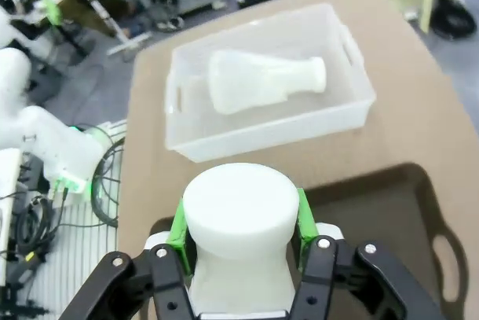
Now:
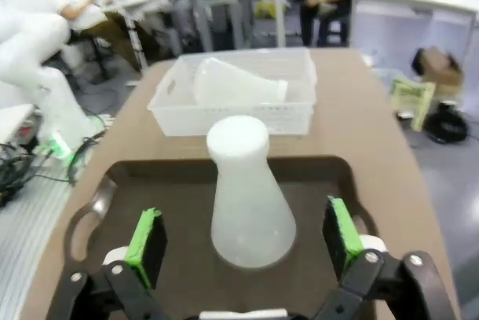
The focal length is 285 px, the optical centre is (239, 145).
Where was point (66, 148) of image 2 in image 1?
[80, 181]
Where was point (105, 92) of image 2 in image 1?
[89, 70]
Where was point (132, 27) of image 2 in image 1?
out of view
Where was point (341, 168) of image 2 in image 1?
[418, 176]
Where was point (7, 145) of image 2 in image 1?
[16, 192]
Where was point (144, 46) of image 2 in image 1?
[110, 11]
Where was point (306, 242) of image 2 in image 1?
hidden
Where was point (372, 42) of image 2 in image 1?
out of view
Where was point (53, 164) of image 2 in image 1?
[74, 201]
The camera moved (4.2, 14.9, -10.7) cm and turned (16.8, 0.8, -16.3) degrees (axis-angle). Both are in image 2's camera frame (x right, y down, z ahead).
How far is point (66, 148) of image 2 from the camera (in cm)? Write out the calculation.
Same point in image 1: (80, 181)
Lens distortion: too large to triangulate
Estimated depth: about 73.3 cm
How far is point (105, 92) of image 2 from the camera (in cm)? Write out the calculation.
Same point in image 1: (89, 70)
Lens distortion: too large to triangulate
Estimated depth: about 267.6 cm
